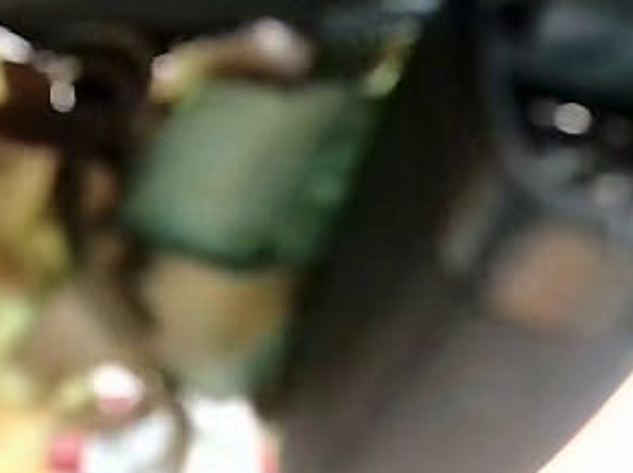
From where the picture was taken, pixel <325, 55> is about 8.0 centimetres away.
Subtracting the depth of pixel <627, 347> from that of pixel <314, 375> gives 2.2 centimetres.
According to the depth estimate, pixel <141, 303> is 9.3 centimetres from the camera.
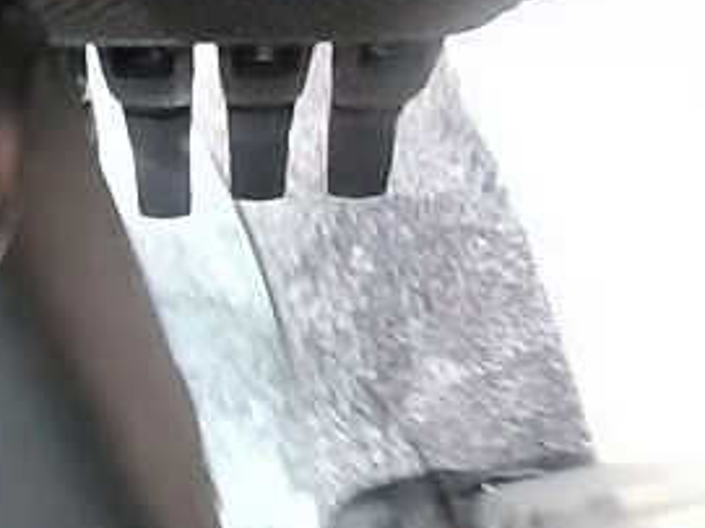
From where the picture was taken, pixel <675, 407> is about 60.0 centimetres away.
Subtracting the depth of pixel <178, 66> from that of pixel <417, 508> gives 45.6 centimetres.
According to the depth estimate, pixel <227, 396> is 59.2 centimetres from the camera.
